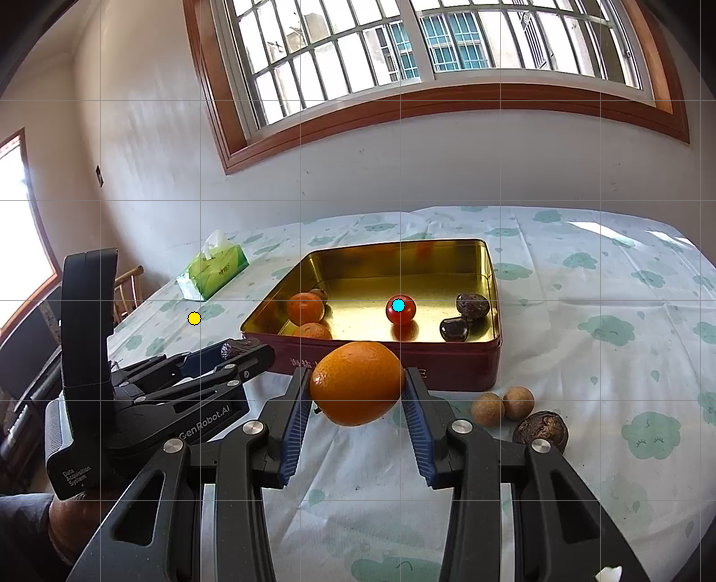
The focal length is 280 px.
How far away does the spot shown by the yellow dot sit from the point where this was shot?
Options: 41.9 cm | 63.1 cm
41.9 cm
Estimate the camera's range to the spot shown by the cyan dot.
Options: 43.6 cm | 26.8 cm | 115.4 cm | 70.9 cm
26.8 cm
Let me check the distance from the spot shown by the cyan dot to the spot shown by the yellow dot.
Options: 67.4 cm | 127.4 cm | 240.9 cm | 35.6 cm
35.6 cm
